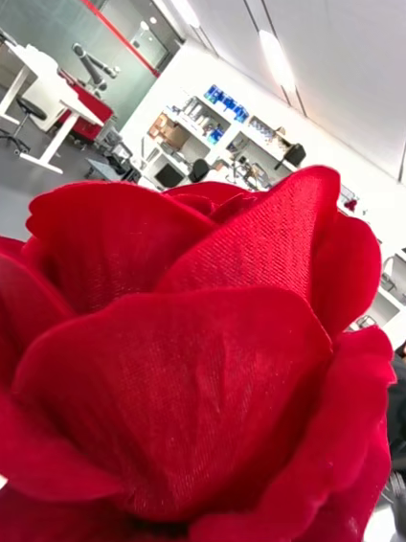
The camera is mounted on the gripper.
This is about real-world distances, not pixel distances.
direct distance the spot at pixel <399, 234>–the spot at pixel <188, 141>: 3.18 m.
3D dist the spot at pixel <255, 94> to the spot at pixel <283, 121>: 0.59 m.
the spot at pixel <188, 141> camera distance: 5.51 m.
